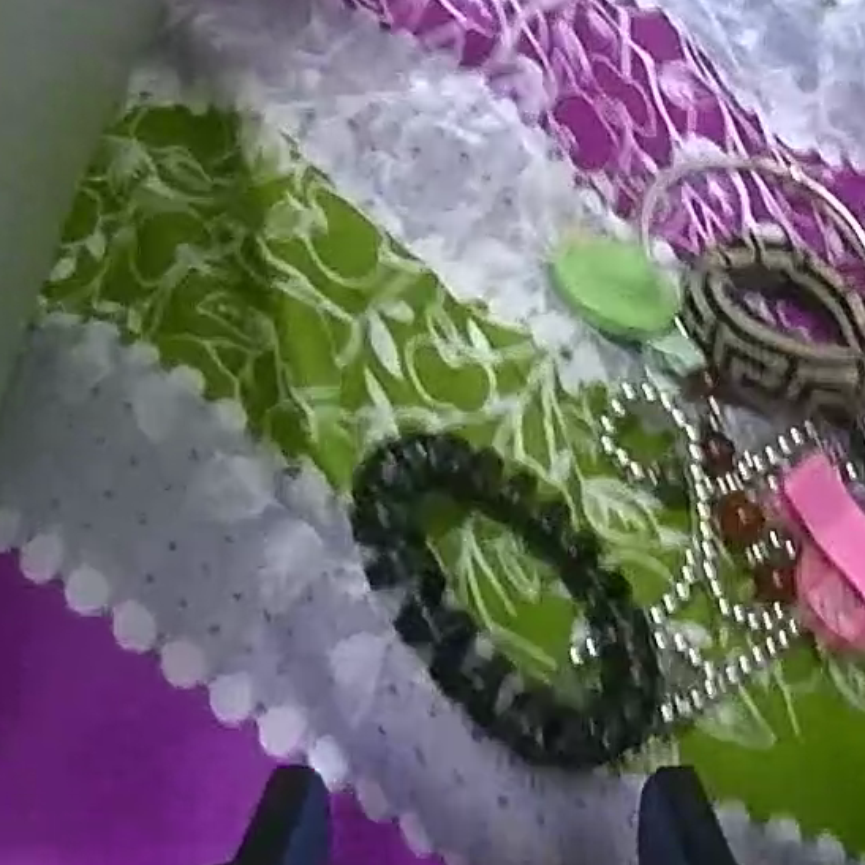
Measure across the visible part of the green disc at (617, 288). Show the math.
Physical span ~ 2.6 cm
Endpoints: (561, 244), (672, 331)
Span in the image = sqrt((672 - 561)**2 + (331 - 244)**2) = 141 px
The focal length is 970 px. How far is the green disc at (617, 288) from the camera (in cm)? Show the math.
Distance = focal length * physical span / span in the image = 970 * 2.6 / 141 = 17.9 cm
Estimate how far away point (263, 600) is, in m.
0.137
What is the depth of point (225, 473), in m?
0.140
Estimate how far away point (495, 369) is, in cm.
15.9
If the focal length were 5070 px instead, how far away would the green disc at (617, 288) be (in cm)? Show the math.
Distance = focal length * physical span / span in the image = 5070 * 2.6 / 141 = 93.5 cm
